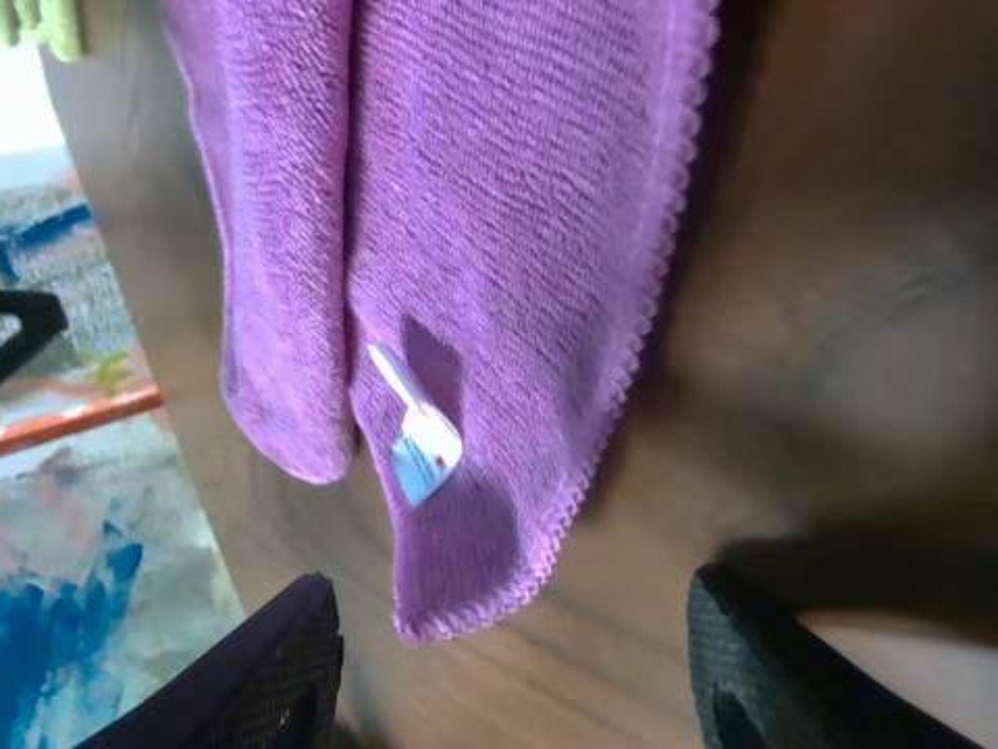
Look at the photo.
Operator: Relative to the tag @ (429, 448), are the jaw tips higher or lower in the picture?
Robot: Lower
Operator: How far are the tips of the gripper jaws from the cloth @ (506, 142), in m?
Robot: 0.066 meters
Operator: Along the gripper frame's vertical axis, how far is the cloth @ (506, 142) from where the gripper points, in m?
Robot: Up by 0.061 meters
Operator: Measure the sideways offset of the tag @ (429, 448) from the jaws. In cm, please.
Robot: Left by 1.6 centimeters
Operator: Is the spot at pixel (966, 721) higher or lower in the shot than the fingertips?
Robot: Lower
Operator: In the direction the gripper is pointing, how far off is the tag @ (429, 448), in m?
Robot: 0.053 meters
